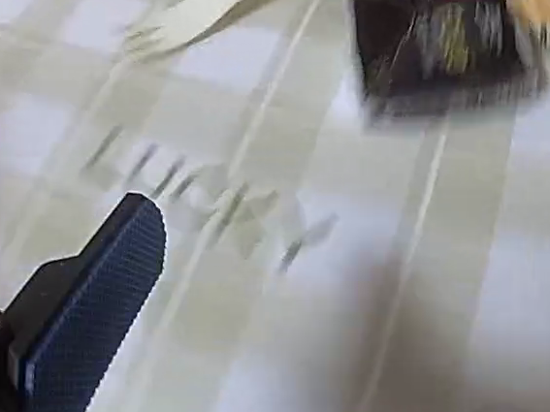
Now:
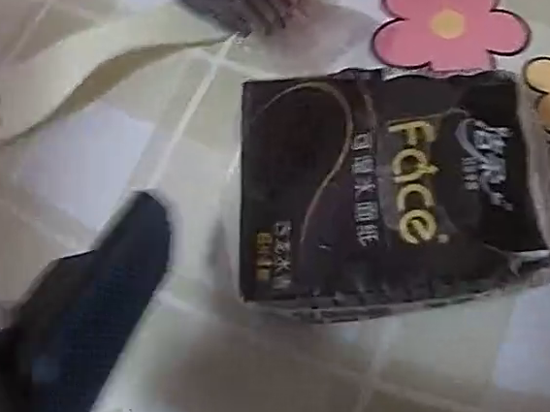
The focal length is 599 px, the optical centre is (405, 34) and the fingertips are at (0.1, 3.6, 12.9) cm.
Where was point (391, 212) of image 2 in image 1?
[442, 55]
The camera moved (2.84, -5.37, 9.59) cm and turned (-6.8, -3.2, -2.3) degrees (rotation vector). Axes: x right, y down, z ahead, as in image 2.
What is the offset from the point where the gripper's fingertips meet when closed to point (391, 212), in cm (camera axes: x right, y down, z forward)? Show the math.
Same point in image 1: (442, 55)
Lens distortion: small
Without the rotation = (442, 55) rotated by (6.8, 3.2, 2.3) degrees = (476, -14)
Parallax in y = -14 - 212 = -226 px
Pixels from centre = -14 - 34 = -48 px
Depth = (focal length * move down - pixels from centre * move ahead) / parallax = (599 * (-5.37) - (-48) * 9.59) / (-226) = (-3216.63 - (-460.32)) / (-226) = -2756.31 / (-226) = 12.2 cm
Right of the camera ~ -0.3 cm
Down from the camera ~ 3.8 cm
From the fingertips = (right, down, depth) - fingertips = (-0.3, 3.8, 12.2) - (0.1, 3.6, 12.9) = (-0.4, 0.2, -0.7) cm
Would closing now pinch that exact spot? yes
